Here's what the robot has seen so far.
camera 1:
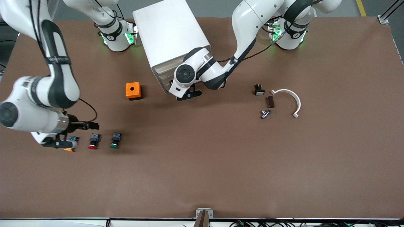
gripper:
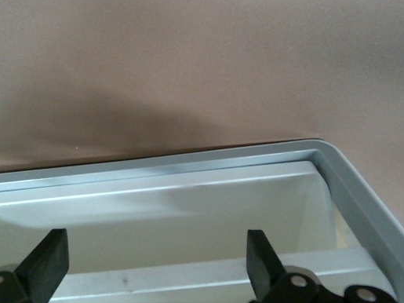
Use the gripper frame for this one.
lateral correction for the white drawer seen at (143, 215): Left.
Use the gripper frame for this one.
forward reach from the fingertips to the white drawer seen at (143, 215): 0.05 m.
